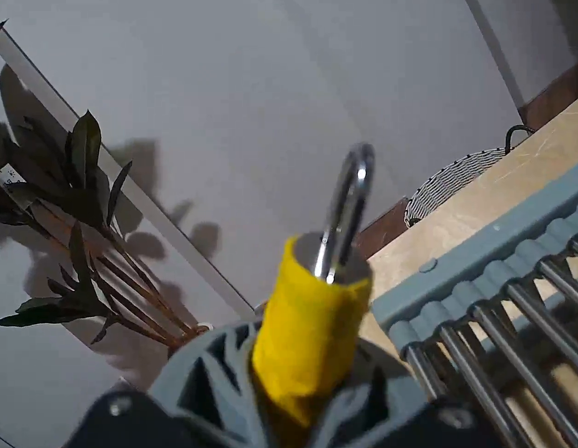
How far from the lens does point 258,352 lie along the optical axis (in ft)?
0.299

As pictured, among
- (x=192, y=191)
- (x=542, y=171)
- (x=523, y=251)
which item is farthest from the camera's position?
(x=192, y=191)

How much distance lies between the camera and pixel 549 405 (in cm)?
13.9

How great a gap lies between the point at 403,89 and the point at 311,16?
0.391 meters

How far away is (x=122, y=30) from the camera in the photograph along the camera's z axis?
1395 millimetres

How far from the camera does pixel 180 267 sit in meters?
1.540

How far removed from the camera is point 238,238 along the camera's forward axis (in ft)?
5.751

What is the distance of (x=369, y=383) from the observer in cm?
8.8

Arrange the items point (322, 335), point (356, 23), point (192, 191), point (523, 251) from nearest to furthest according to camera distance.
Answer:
point (322, 335), point (523, 251), point (356, 23), point (192, 191)

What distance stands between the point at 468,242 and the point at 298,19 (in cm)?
146.4

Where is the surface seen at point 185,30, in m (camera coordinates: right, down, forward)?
(-0.347, -0.642, 1.432)

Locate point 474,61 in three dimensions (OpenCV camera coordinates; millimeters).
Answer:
(641, -555, 1470)

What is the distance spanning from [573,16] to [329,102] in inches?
43.84

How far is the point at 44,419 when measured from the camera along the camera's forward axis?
1873 mm

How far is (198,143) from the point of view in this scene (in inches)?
62.45

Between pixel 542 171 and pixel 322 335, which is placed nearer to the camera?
pixel 322 335

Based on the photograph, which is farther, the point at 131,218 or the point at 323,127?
the point at 323,127

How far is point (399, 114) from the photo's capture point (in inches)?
58.71

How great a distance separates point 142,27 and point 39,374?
56.21 inches

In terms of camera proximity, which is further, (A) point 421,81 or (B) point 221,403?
(A) point 421,81

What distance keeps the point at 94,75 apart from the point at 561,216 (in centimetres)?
154.1

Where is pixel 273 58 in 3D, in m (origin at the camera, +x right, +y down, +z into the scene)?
(-0.054, -0.573, 1.521)

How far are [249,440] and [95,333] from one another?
1.680 m
